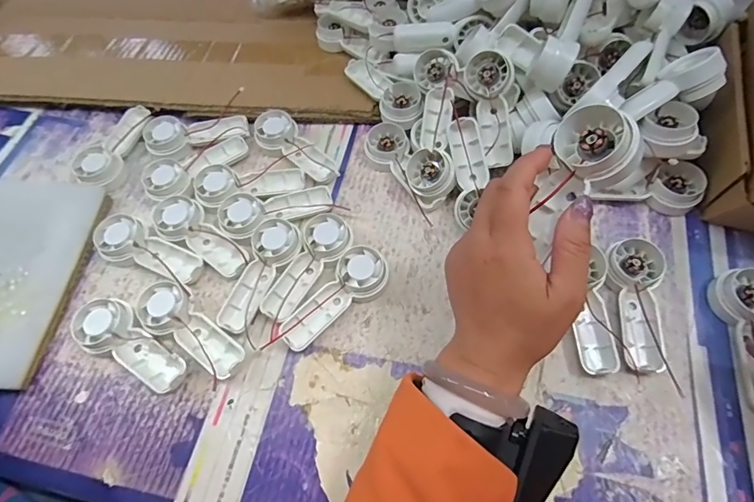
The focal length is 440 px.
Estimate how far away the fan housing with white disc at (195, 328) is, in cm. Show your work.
Opposite edges: (143, 292), (231, 374)
Actual size ≈ 10.5 cm
Apparent size = √((231 - 143)² + (374 - 292)²) = 120 px
Depth = focal length · actual size / apparent size = 440 · 10.5 / 120 = 38.5 cm
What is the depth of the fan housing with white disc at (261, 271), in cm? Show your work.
Opposite edges: (287, 220), (231, 333)
Actual size ≈ 11.6 cm
Apparent size = √((287 - 231)² + (333 - 220)²) = 126 px
Depth = focal length · actual size / apparent size = 440 · 11.6 / 126 = 40.5 cm
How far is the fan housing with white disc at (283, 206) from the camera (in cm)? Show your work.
Opposite edges: (217, 223), (327, 187)
Actual size ≈ 11.6 cm
Apparent size = √((327 - 217)² + (223 - 187)²) = 116 px
Depth = focal length · actual size / apparent size = 440 · 11.6 / 116 = 44.0 cm
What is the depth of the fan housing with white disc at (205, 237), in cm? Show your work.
Opposite edges: (156, 205), (247, 262)
Actual size ≈ 10.4 cm
Apparent size = √((247 - 156)² + (262 - 205)²) = 107 px
Depth = focal length · actual size / apparent size = 440 · 10.4 / 107 = 42.8 cm
